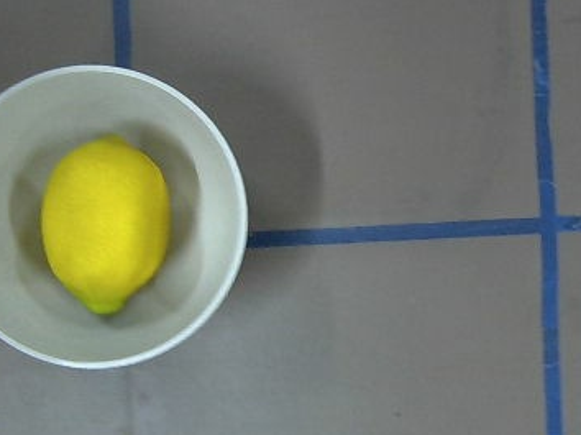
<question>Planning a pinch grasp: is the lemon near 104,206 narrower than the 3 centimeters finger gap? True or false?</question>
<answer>false</answer>
